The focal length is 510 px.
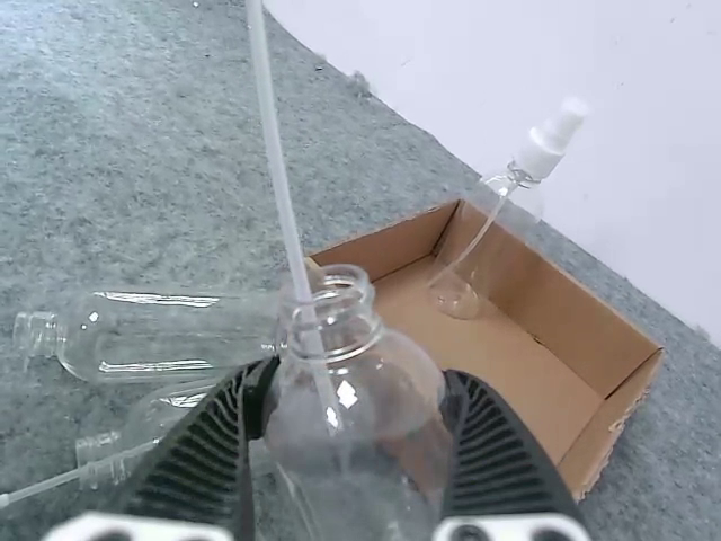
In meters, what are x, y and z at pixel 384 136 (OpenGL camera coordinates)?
(0.012, 0.133, -0.502)

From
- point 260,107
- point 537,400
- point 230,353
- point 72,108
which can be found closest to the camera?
point 230,353

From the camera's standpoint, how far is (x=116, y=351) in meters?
0.239

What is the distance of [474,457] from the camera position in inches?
3.55

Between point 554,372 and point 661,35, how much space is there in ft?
0.868

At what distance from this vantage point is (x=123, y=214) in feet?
1.002

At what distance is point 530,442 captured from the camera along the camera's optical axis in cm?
9.2

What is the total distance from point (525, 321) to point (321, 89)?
1.087 feet

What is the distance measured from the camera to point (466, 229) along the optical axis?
31.2 cm

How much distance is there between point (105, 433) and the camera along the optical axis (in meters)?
0.212

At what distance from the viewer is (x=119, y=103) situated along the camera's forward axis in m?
0.388

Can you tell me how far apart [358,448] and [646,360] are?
25.6 centimetres

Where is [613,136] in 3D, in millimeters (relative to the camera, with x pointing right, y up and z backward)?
(200, 112, -424)

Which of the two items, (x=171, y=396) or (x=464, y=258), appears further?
(x=464, y=258)

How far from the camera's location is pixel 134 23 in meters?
0.500

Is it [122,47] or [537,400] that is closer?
[537,400]

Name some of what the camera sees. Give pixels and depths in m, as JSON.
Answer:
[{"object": "bottle", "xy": [337, 310], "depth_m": 0.118}]

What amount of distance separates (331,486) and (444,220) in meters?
0.261
